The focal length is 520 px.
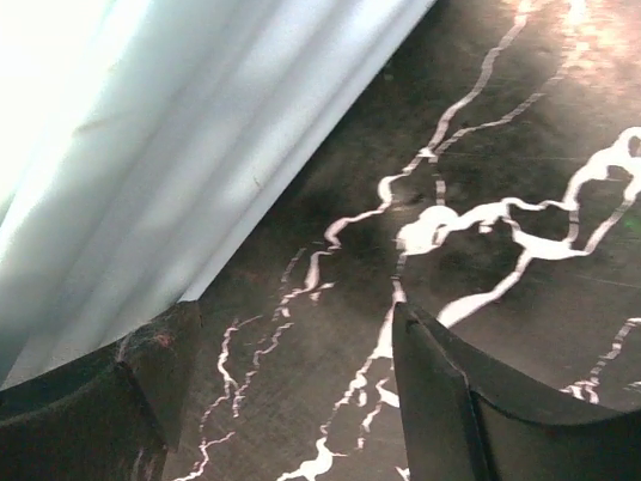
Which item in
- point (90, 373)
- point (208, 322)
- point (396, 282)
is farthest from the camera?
point (208, 322)

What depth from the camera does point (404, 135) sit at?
0.516 ft

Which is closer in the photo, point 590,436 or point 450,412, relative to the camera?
point 590,436

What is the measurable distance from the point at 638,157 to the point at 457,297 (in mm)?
65

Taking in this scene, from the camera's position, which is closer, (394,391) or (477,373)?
(477,373)

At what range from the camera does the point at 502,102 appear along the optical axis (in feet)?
0.478

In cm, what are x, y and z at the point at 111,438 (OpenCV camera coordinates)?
(-3.5, 3.3, 8.6)

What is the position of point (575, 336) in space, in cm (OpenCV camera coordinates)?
(7.9, 3.0, 15.9)

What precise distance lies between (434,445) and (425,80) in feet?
0.330

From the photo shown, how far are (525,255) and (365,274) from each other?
2.01 inches

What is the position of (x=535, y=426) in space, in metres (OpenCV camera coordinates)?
(0.023, 0.020, 0.056)

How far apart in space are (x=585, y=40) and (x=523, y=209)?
0.156 feet

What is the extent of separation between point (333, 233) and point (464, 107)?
58 mm

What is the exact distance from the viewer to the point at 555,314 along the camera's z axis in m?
0.159

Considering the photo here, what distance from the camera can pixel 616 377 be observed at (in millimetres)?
159

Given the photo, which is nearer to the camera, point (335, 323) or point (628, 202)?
point (628, 202)

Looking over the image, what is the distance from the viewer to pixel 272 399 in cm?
20.5

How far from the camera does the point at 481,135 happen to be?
0.150m

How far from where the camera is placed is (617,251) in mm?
148

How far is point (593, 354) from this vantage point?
0.159 metres

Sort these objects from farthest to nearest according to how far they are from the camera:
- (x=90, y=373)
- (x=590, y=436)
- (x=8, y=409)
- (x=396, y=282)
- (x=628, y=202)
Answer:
(x=396, y=282), (x=628, y=202), (x=90, y=373), (x=8, y=409), (x=590, y=436)

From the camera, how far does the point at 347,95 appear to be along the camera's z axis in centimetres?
15.4

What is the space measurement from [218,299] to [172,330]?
0.076m
